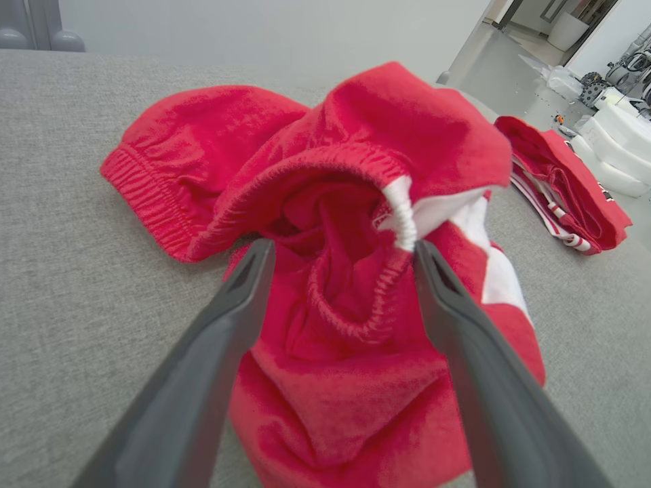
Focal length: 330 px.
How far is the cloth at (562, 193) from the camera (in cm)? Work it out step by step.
Actual size ≈ 16.3 cm
Endpoints: (500, 117), (609, 249)
Size in the image = √((609 - 500)² + (249 - 117)²) = 171 px
Depth = focal length · actual size / size in the image = 330 · 16.3 / 171 = 31.5 cm
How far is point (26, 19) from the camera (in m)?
0.423
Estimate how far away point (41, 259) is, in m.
0.131
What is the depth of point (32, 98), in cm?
18.8
